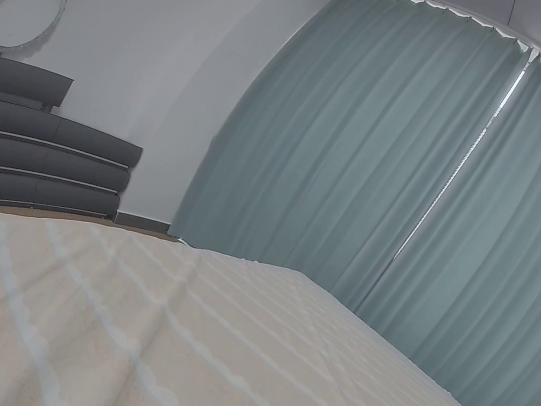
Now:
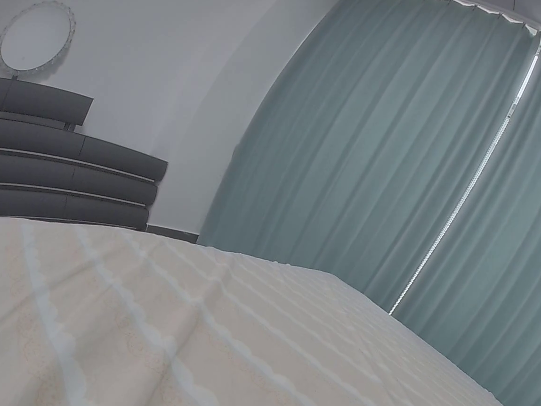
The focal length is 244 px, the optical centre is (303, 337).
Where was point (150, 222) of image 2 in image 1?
[120, 209]
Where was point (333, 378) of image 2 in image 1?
[289, 379]
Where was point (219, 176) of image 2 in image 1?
[194, 165]
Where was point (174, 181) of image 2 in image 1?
[148, 168]
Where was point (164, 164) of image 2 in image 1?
[139, 150]
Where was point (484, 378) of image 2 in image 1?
[445, 378]
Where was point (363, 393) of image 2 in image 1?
[317, 394]
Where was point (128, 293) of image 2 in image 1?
[96, 294]
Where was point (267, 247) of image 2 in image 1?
[238, 241]
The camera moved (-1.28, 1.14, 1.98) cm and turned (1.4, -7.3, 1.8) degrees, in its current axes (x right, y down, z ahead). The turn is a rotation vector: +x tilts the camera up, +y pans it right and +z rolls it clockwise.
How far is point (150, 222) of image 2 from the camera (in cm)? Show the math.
Match in image 1: (120, 209)
Lens distortion: too large to triangulate
Depth ≈ 149.5 cm
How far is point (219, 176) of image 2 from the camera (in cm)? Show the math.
Match in image 1: (194, 165)
Lens distortion: too large to triangulate
Depth ≈ 162.6 cm
